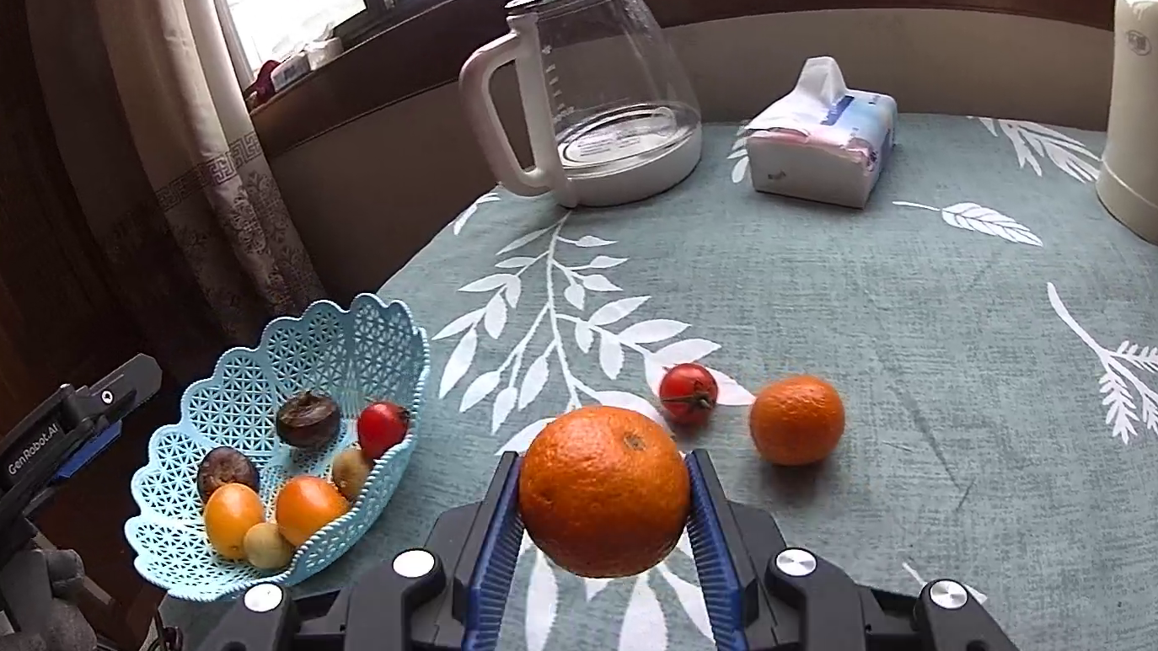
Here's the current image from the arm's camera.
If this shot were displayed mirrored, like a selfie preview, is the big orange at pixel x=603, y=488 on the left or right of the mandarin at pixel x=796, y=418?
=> right
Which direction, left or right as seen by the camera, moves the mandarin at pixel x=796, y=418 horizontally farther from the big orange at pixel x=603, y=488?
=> right
